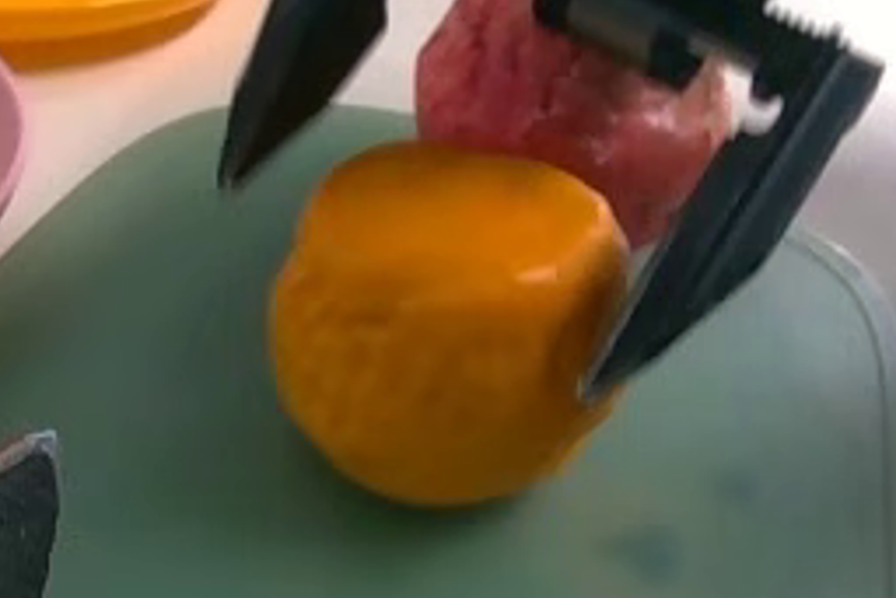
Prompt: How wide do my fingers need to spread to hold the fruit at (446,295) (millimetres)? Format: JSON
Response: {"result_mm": 58}

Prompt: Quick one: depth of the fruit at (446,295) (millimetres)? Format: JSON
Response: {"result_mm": 230}

